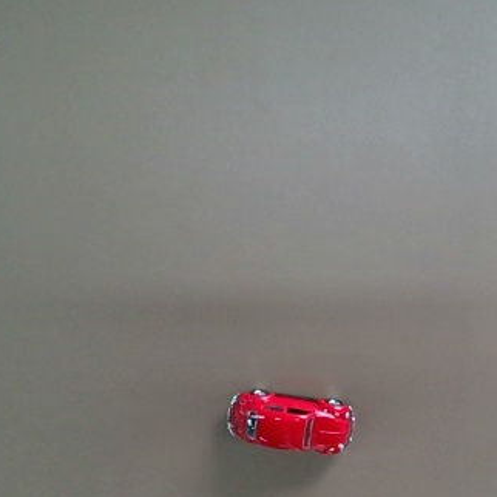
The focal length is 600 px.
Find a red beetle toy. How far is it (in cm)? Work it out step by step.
Pixel: (290, 419)
Endpoints: (227, 414), (353, 430)
Size in pixels = √((353 − 227)² + (430 − 414)²) = 127 px
True size ≈ 11.2 cm
Depth = focal length × true size / size in pixels = 600 × 11.2 / 127 = 52.9 cm
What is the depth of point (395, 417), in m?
0.546
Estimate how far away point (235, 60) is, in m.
0.486
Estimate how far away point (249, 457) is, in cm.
55.6
